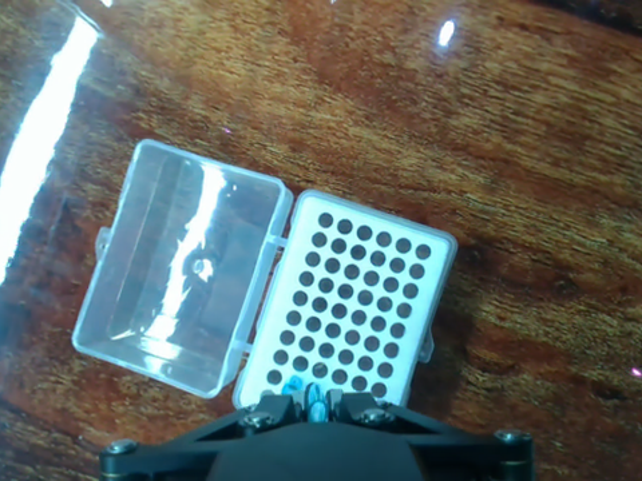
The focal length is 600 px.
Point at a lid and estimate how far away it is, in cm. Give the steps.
Position in the image: (185, 259)
Edge pixels: (150, 376), (215, 161)
Apparent size = √((215 - 150)² + (376 - 161)²) = 225 px
Physical size ≈ 12.9 cm
Depth = focal length · physical size / apparent size = 600 · 12.9 / 225 = 34.4 cm
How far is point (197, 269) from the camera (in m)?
0.360
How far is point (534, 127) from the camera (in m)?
0.364
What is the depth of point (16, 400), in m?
0.362
